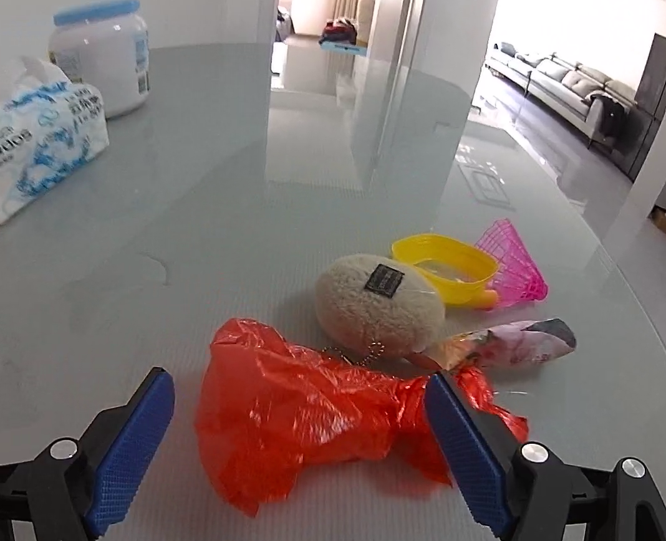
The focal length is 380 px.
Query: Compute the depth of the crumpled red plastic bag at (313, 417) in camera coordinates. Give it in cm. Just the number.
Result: 12.4
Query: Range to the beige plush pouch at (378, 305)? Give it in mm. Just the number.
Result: 193
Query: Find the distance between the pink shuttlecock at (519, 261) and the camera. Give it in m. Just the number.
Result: 0.241
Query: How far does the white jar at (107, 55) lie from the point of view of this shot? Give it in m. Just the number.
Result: 0.345
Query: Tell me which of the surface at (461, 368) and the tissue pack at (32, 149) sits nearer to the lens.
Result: surface at (461, 368)
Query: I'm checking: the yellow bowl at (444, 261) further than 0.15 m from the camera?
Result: yes
